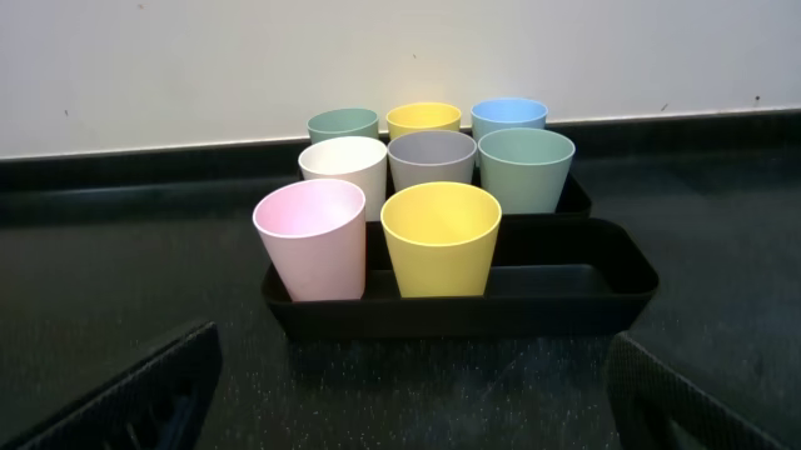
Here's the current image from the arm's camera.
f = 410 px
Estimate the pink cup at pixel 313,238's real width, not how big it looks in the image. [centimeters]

Close to 6.7cm.

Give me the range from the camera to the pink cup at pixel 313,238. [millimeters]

I'd estimate 242mm.

